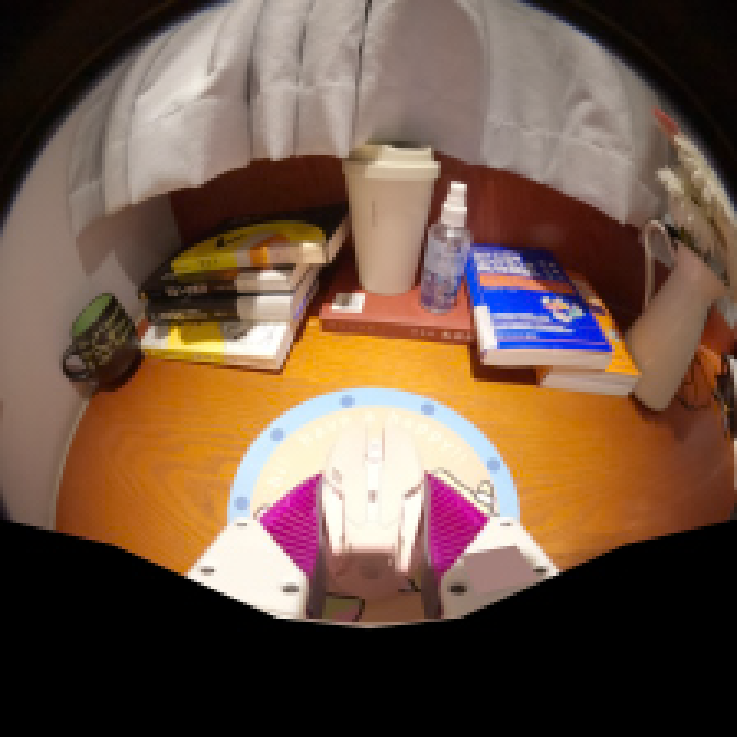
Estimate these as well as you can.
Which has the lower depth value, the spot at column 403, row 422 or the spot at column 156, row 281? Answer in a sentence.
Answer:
The spot at column 403, row 422 is nearer.
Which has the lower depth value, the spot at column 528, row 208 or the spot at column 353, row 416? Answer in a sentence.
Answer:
The spot at column 353, row 416 is nearer.
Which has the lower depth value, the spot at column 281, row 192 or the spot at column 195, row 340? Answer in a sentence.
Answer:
The spot at column 195, row 340 is nearer.
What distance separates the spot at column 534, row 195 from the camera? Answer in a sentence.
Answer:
I'd estimate 28.7 cm.
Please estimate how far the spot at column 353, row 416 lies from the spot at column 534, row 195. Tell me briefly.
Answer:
36.5 cm
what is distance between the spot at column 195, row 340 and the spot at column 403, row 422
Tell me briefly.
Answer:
About 23.4 cm, straight-line.
